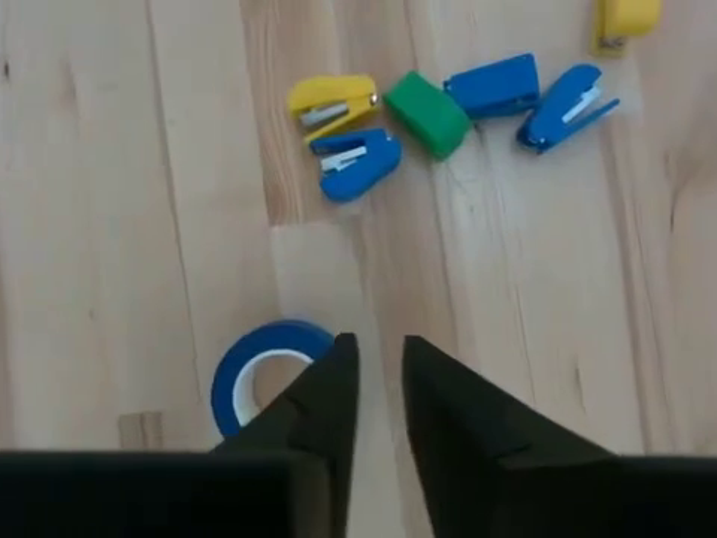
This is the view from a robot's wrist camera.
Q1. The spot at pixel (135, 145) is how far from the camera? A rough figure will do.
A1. Approximately 23 cm.

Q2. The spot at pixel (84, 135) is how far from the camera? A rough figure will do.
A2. Approximately 23 cm.

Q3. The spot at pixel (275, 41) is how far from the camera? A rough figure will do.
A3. Approximately 23 cm.

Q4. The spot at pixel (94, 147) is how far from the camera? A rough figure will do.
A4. Approximately 23 cm.

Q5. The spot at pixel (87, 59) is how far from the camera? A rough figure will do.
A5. Approximately 23 cm.

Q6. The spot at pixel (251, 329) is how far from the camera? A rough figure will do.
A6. Approximately 23 cm.

